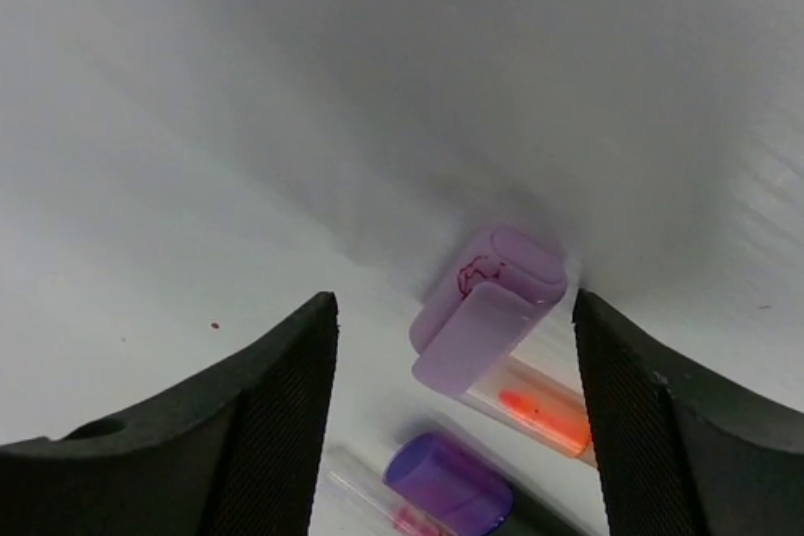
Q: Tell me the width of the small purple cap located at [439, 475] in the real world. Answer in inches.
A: 0.9 inches.
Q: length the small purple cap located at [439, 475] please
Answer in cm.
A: 3.7 centimeters.
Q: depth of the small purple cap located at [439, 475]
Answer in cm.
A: 18.4 centimeters.
